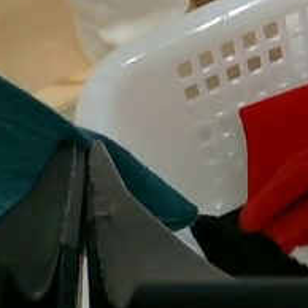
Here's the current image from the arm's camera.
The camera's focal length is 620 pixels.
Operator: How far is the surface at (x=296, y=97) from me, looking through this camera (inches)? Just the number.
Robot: 11.0
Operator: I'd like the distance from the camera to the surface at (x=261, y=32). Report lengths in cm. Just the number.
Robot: 27.3
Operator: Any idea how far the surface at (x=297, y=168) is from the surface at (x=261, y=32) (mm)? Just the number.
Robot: 69
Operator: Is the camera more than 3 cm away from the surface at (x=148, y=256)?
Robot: Yes
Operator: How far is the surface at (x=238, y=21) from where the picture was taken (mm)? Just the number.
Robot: 267
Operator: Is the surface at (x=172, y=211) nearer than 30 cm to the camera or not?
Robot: Yes
